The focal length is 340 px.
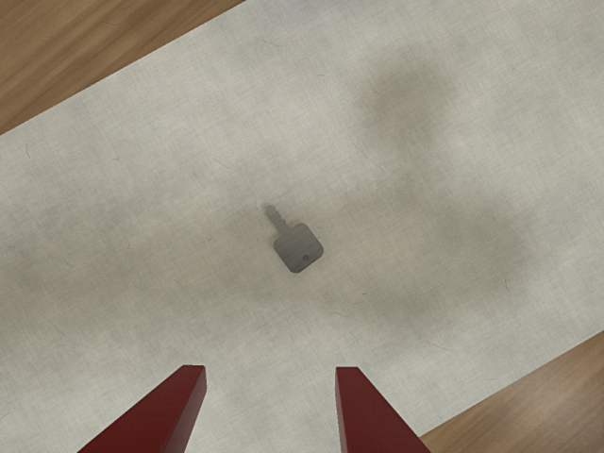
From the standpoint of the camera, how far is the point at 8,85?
206mm

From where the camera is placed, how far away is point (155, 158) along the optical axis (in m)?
0.204

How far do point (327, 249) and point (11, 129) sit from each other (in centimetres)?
20.4

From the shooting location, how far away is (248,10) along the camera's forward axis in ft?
0.675

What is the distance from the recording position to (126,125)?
0.204 metres

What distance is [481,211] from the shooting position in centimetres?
20.7

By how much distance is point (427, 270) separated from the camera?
206 mm

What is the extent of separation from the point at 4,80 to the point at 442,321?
0.305 metres

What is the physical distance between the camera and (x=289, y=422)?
0.204 meters

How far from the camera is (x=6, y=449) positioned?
202 millimetres

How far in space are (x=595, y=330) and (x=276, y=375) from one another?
0.198 metres

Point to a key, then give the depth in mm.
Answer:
(294,243), 202 mm

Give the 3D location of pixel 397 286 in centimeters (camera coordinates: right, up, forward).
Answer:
(5.9, -3.7, 20.6)

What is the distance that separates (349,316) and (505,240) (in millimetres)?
107

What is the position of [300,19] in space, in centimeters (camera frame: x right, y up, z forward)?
(-0.1, 12.7, 20.6)
